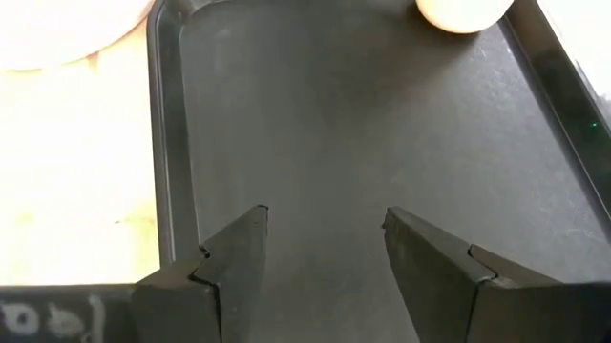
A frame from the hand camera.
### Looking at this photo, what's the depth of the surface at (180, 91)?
10.3 inches

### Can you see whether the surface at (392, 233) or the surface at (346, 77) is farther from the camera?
the surface at (346, 77)

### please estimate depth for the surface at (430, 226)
3.5 inches

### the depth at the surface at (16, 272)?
8.5 inches

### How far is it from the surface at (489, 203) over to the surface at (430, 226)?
7.3 inches

